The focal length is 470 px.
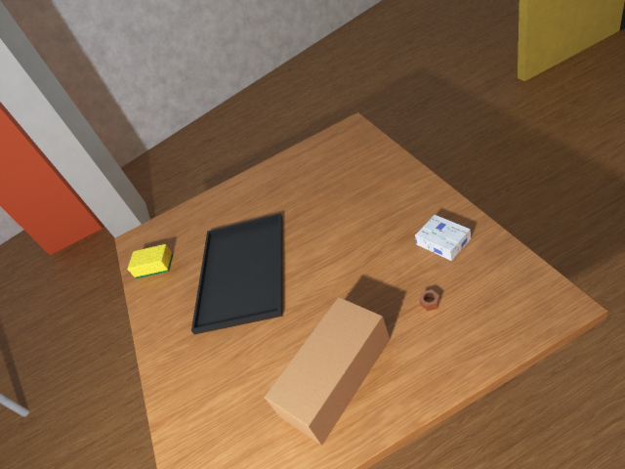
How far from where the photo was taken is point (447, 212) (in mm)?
1005

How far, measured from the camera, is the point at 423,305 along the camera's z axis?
2.799 feet

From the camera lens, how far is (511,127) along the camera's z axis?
84.57 inches

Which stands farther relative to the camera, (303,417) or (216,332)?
(216,332)

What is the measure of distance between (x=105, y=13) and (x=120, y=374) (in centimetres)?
187.8

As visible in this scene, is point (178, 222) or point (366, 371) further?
point (178, 222)

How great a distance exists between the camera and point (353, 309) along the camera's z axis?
80.8cm

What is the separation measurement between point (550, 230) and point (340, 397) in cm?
128.7

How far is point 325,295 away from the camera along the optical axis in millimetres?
943

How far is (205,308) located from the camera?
1006mm

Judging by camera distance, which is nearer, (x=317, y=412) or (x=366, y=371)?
(x=317, y=412)

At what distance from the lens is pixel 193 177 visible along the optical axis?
2605 millimetres

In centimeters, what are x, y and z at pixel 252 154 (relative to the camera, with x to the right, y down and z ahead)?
(-33.0, -43.8, 259.5)

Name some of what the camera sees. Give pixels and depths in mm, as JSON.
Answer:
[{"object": "box", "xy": [329, 369], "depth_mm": 742}, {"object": "nut", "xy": [428, 295], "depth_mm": 865}, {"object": "tray", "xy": [240, 275], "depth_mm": 1045}]

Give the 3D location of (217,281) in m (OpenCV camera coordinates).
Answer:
(-0.212, 0.105, 1.051)

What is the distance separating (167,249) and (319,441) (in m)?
0.614

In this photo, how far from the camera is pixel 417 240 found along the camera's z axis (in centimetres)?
95.5

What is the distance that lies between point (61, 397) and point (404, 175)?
5.127ft
